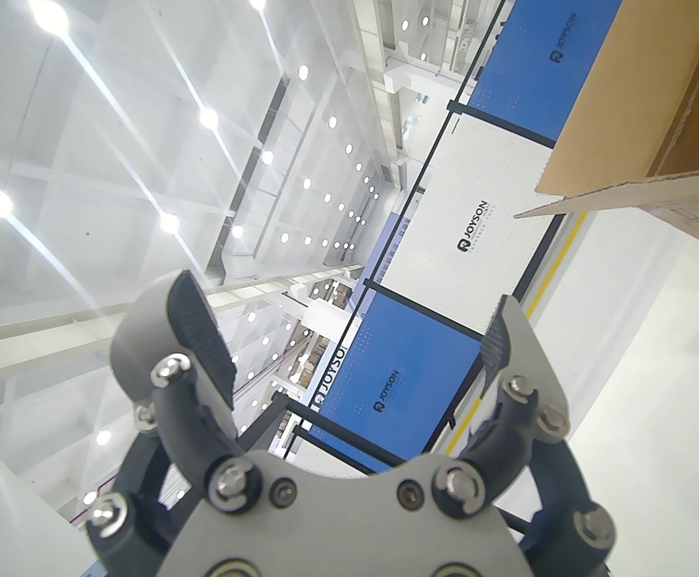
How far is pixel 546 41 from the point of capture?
1.966 metres

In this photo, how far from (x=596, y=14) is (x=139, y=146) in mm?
8186

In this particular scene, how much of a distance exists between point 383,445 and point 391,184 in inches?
506.76

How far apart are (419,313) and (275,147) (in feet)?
34.295

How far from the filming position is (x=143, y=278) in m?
8.671

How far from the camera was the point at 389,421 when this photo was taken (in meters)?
2.484

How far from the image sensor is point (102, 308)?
7.943m

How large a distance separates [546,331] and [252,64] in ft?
31.713

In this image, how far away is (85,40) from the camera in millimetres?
4646

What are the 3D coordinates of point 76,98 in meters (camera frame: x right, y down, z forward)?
(-5.009, -3.475, 5.049)

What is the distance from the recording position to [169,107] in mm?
6688

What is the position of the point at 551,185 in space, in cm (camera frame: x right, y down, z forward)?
(25.8, -13.1, 37.8)

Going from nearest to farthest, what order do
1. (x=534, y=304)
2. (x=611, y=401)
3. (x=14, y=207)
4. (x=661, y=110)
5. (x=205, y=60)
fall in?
(x=661, y=110) → (x=611, y=401) → (x=534, y=304) → (x=14, y=207) → (x=205, y=60)

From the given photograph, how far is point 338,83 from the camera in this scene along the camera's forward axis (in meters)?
11.510

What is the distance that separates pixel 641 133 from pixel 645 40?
131mm

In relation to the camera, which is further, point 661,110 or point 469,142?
point 469,142

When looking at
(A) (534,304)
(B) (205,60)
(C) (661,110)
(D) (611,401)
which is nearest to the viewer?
(C) (661,110)

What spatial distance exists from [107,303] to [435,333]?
9226 millimetres

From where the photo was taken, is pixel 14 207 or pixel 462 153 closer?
pixel 462 153

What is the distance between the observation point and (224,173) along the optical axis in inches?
364.72

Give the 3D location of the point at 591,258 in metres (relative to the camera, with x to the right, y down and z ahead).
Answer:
(1.408, -0.173, 1.717)

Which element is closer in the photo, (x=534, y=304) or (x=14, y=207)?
(x=534, y=304)

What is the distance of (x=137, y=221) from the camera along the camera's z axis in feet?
24.984
